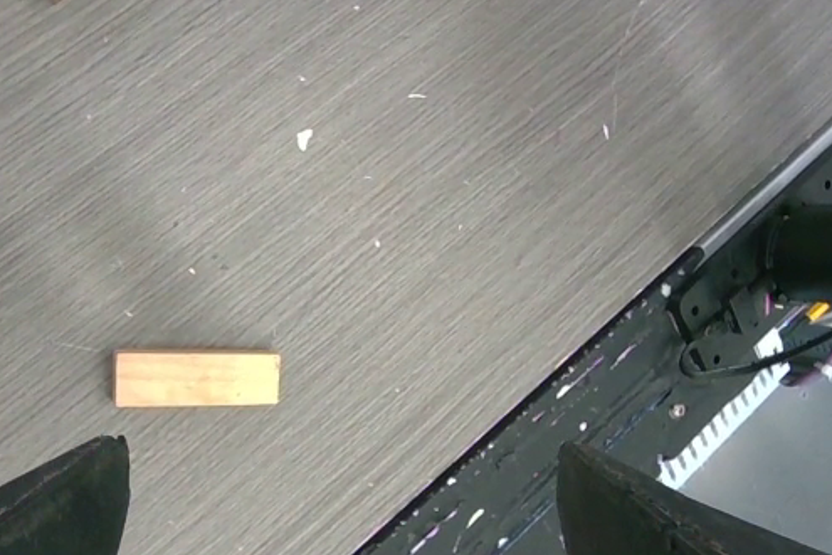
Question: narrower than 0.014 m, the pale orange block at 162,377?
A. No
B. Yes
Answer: A. No

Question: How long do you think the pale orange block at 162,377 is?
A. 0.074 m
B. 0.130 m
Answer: A. 0.074 m

